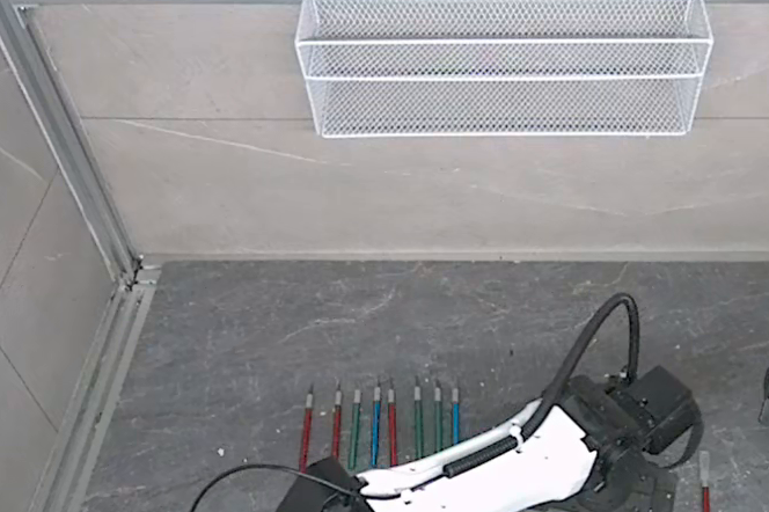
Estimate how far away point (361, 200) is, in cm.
119.0
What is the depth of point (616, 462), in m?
0.646
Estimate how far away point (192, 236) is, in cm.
124.3
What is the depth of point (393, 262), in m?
1.236
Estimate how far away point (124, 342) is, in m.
1.172
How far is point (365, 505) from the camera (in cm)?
52.6
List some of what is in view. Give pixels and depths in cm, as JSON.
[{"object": "blue carving knife", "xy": [378, 416], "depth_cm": 105.9}, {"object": "white wire mesh basket", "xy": [372, 67], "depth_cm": 90.2}]
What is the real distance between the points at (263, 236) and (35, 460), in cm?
42.6
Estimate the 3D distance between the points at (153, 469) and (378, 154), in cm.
49.2
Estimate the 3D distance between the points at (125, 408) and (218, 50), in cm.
46.1
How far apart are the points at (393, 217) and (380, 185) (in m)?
0.055
